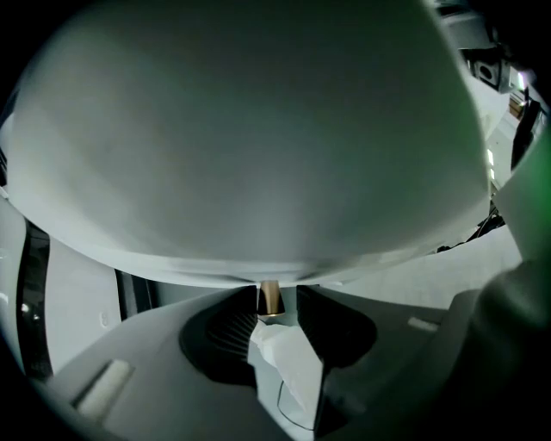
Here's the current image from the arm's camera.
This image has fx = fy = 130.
The estimated depth of the surface at 170,289 from the camera is 540 mm.
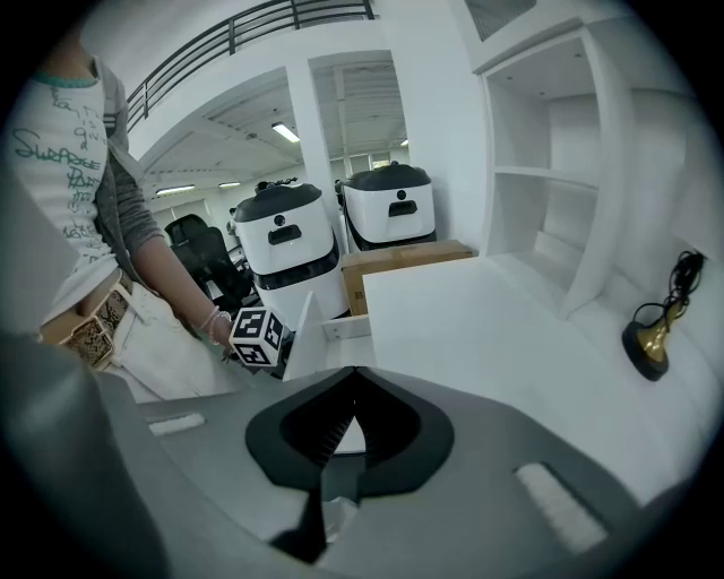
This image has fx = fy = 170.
The estimated depth of the surface at 445,342 from the camera is 246 mm.
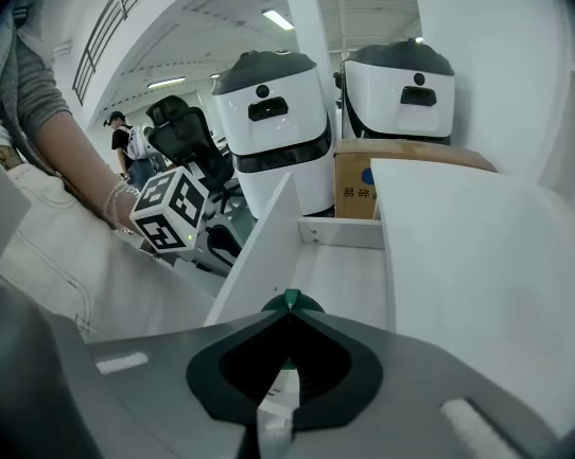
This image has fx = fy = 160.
The estimated depth of the surface at 308,266 from the camera is 365 mm.
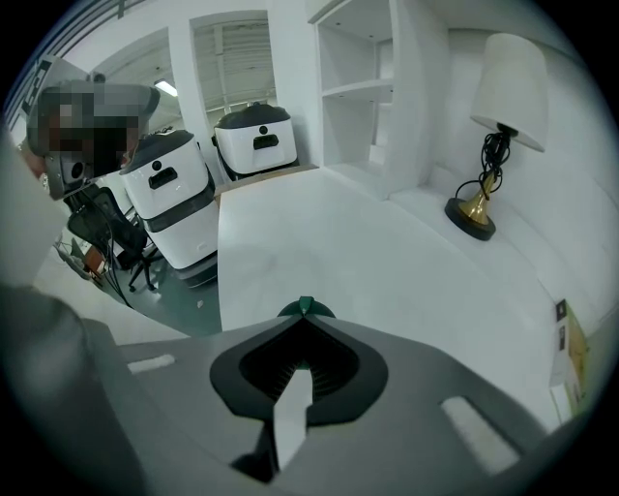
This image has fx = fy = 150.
The estimated depth of the surface at 183,147 from the camera is 573 mm.
